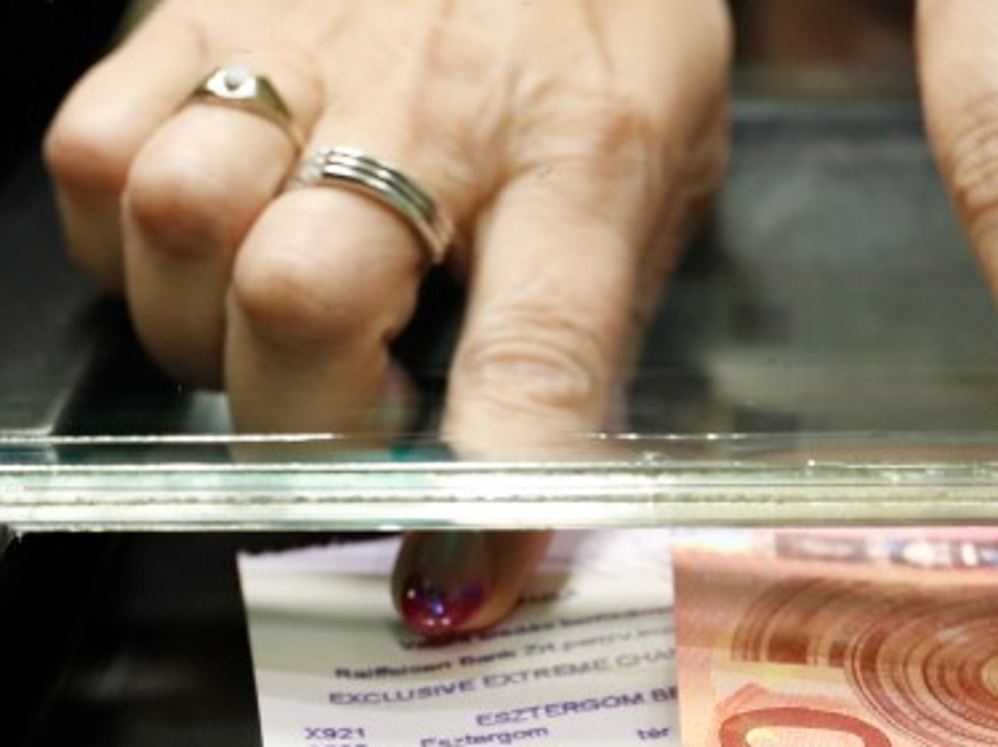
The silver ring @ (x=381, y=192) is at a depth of 13 inches.
